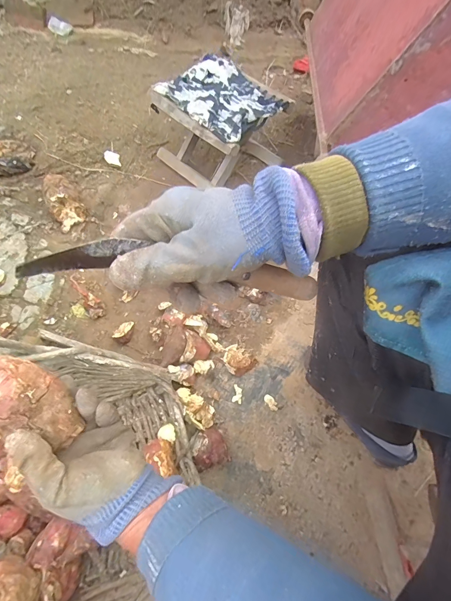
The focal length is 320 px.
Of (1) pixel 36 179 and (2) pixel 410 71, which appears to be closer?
(2) pixel 410 71

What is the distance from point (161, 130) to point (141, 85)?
18.9cm

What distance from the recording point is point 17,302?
0.711 m

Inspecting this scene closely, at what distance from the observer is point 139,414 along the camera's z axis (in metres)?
0.577

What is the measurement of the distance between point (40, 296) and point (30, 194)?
0.311 m

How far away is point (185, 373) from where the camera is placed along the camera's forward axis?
62.3 centimetres

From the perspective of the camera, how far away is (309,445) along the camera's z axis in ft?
1.924

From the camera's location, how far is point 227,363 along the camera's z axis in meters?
0.649

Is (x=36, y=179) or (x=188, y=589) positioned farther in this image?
(x=36, y=179)

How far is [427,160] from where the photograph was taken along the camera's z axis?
207mm

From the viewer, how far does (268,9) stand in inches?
56.33

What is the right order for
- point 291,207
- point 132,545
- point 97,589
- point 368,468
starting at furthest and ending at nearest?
1. point 368,468
2. point 97,589
3. point 132,545
4. point 291,207

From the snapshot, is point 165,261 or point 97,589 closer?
point 165,261

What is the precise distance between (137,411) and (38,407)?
31.2 centimetres

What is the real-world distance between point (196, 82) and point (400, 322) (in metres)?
0.758

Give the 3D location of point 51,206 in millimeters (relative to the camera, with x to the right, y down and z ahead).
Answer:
(-413, -221, 772)

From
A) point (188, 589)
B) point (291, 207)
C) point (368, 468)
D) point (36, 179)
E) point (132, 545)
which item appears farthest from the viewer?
point (36, 179)

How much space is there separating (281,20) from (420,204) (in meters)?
1.676

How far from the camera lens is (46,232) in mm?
804

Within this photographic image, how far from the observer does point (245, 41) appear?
1.476 m

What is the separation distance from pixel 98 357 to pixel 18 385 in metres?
0.218

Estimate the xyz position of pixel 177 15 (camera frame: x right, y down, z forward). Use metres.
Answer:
(-0.214, -1.281, 1.466)

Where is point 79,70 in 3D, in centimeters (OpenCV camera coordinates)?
(-47.2, -74.4, 105.6)
